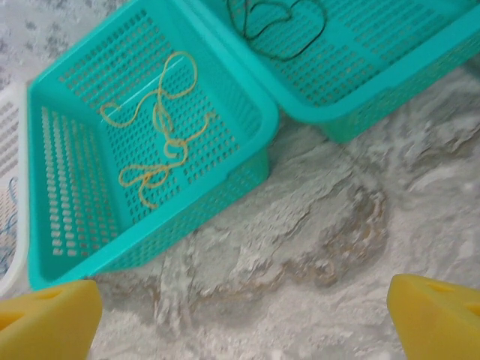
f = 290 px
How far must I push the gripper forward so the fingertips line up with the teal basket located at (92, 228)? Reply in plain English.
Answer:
Roughly 210 mm ahead of the tips.
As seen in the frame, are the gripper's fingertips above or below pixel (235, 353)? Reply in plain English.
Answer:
The gripper's fingertips appear above pixel (235, 353) in the frame.
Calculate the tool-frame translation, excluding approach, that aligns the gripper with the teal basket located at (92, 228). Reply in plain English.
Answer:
The gripper should go 171 mm left and 121 mm down.
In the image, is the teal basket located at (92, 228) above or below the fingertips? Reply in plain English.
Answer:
In the image, the teal basket located at (92, 228) is above the fingertips.
